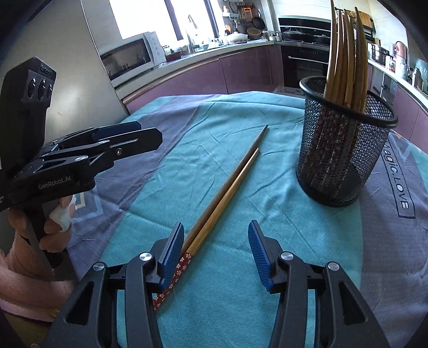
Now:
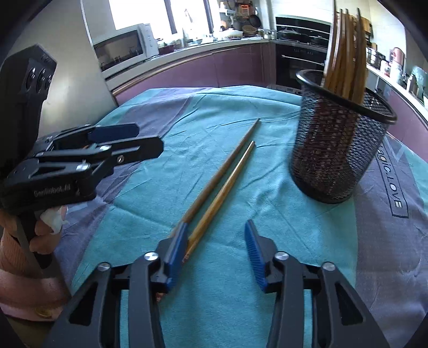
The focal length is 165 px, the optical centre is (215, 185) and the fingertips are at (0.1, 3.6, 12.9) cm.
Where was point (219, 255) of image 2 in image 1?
[229, 258]
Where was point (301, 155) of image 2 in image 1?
[307, 161]
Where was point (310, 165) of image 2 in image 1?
[317, 170]
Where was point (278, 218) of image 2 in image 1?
[285, 222]
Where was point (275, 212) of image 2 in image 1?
[283, 216]
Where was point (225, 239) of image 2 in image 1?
[235, 244]
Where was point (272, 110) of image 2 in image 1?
[279, 116]
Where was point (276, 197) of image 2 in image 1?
[283, 202]
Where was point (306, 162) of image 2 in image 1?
[312, 168]
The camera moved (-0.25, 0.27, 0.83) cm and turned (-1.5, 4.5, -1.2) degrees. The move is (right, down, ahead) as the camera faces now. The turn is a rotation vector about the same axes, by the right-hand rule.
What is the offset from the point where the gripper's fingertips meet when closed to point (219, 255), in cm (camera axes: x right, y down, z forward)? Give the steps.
Same point in image 1: (229, 258)
Lens distortion: small
Corrected for the turn = (229, 258) rotated by (1.5, -4.5, 1.2) degrees = (214, 253)
Disparity in x = 214 - 219 = -5 px, too small to triangulate
Estimated depth ≈ 11.3 cm
Right of the camera ≈ 0.3 cm
Down from the camera ≈ 5.1 cm
From the fingertips = (right, down, depth) - fingertips = (0.3, 5.1, 11.3) - (0.1, 3.6, 12.9) = (0.2, 1.5, -1.6) cm
Is that point where the fingertips would close? maybe
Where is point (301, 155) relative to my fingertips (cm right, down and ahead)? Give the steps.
Same point in image 1: (307, 161)
Lens distortion: too large to triangulate
Estimated depth ≈ 12.3 cm
Right of the camera ≈ 7.2 cm
Down from the camera ≈ -2.5 cm
From the fingertips = (right, down, depth) - fingertips = (7.2, -2.5, 12.3) - (0.1, 3.6, 12.9) = (7.1, -6.1, -0.6) cm
Is that point where the fingertips would close? no
